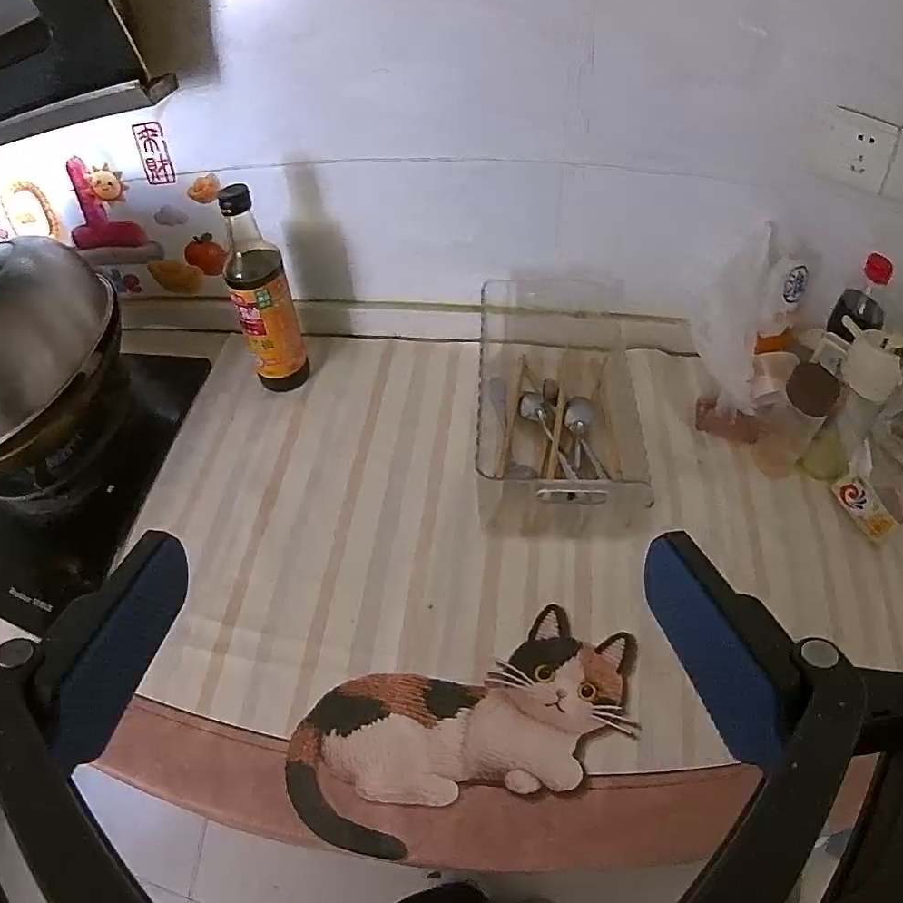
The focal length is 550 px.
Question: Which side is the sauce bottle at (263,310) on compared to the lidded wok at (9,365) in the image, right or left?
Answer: right

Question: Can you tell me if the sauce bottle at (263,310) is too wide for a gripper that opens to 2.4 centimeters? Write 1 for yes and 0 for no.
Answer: 1

